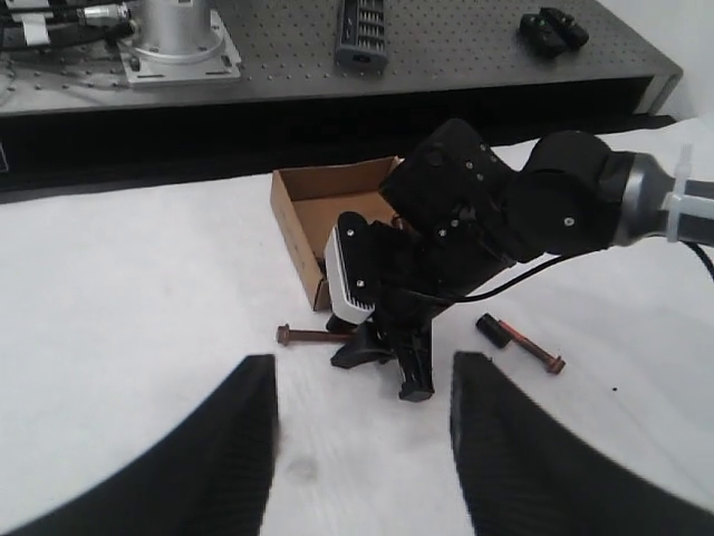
Need depth of the spot at [577, 127] from the camera. 86.6 centimetres or so.
Which one's further back, the spot at [179, 209] or the spot at [291, 353]? That's the spot at [179, 209].
The spot at [629, 35] or the spot at [202, 501]: which one is nearer the camera? I'd say the spot at [202, 501].
Please tell me the depth of the spot at [153, 324] as seen from the camera. I'd estimate 48.9 centimetres.
How distant is the spot at [577, 127] from the spot at [202, 501]? Around 90.2 centimetres.
What's the distance to the spot at [200, 421] from the camera position? 8.7 centimetres from the camera.
